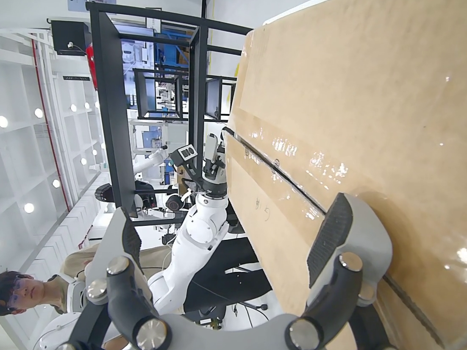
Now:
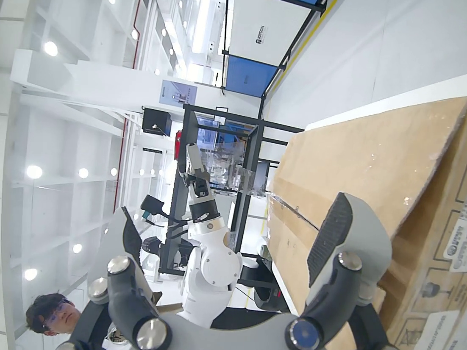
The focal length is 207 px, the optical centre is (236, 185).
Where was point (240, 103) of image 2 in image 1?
[176, 0]
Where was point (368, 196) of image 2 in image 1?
[431, 168]
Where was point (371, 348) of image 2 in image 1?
on the gripper
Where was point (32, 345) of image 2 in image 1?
hidden
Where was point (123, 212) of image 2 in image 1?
moved
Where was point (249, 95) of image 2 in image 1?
out of view
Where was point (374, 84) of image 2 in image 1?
out of view
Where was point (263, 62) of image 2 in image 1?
out of view
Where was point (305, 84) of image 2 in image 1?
out of view
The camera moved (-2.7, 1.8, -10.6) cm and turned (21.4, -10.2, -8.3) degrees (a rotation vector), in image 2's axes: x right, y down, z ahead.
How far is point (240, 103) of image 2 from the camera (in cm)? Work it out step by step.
Match in image 1: (176, 0)
Lens distortion: too large to triangulate
Estimated depth ≈ 438.9 cm
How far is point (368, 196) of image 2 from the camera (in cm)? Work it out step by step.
Match in image 1: (431, 168)
Lens distortion: too large to triangulate
Estimated depth ≈ 15.4 cm
